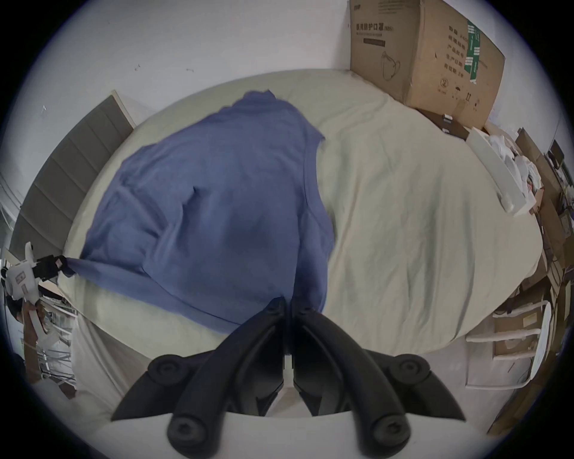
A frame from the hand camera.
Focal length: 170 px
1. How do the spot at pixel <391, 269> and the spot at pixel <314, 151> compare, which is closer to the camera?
The spot at pixel <391, 269>
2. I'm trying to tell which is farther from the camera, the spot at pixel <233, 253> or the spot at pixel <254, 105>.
The spot at pixel <254, 105>
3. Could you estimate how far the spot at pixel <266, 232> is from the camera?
About 20 cm
